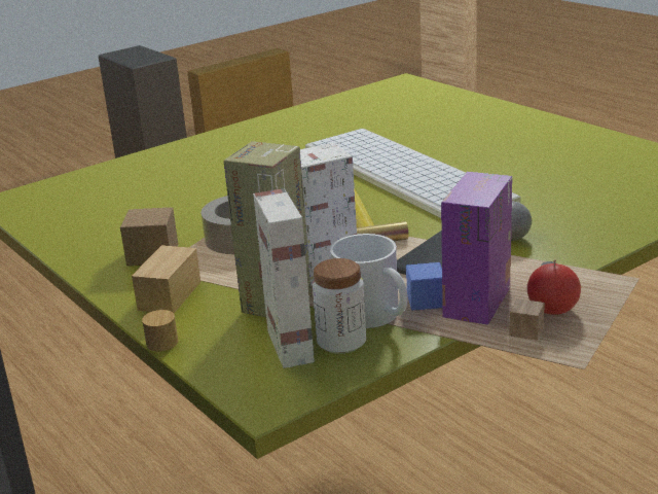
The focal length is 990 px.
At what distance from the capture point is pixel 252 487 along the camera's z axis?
231.9 cm

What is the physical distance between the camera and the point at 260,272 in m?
1.25

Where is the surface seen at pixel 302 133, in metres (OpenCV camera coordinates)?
(-0.051, -0.220, 1.917)

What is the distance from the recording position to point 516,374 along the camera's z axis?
2675 millimetres

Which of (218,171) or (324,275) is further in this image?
(218,171)

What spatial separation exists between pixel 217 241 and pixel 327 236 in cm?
20.5

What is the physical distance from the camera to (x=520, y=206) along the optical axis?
1412mm

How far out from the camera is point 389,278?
48.09 inches

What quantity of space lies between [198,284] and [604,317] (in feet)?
1.78

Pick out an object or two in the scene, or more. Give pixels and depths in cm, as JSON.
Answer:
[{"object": "cube", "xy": [526, 319], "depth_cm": 118.0}, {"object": "mug", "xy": [375, 275], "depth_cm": 120.8}, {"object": "block", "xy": [167, 279], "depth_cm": 128.0}, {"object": "box", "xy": [476, 246], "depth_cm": 118.5}]

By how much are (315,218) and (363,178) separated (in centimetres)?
38.6

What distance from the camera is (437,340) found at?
120.4cm

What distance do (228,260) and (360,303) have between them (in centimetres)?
32.5

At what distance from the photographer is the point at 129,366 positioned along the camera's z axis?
282.9 centimetres

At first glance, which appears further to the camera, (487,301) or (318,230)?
(318,230)

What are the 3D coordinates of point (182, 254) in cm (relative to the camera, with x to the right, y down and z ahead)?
(-20.0, 1.0, 134.3)

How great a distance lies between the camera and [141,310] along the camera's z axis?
4.316 feet
